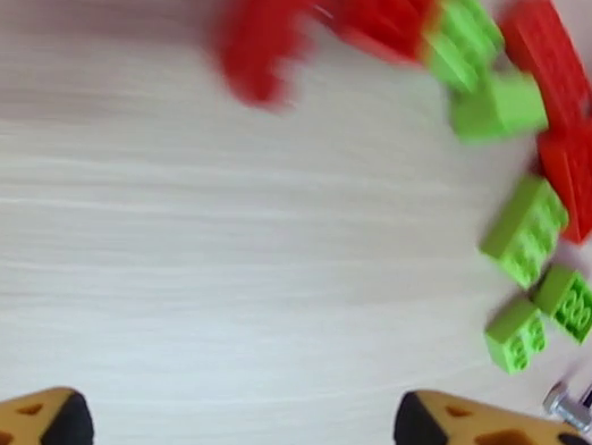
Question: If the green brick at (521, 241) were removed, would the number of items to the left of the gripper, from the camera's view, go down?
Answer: no

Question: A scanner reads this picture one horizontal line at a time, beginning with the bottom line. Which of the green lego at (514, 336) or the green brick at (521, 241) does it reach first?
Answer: the green lego

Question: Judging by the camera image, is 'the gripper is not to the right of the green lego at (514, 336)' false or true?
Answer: true

